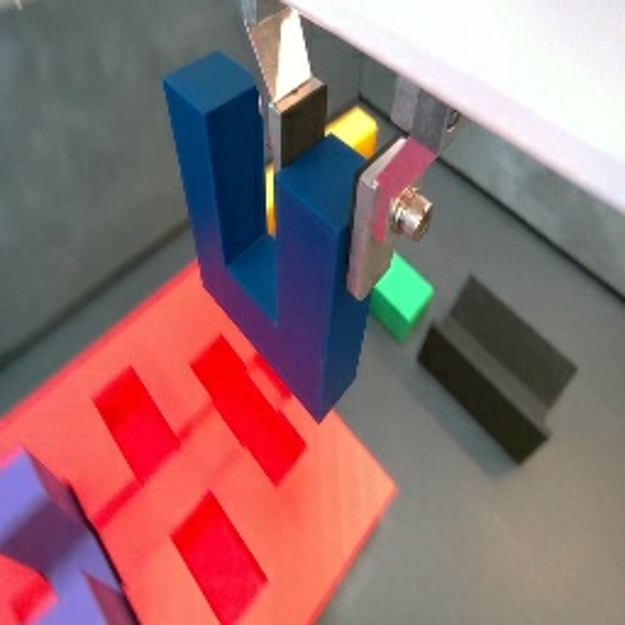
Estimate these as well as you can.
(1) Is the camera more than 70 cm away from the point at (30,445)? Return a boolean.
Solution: False
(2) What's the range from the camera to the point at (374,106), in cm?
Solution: Close to 58.8 cm.
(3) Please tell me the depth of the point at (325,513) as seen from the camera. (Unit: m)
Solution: I'd say 0.266 m.
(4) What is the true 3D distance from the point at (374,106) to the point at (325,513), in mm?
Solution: roughly 482 mm
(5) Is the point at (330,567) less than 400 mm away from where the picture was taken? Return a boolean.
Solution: True
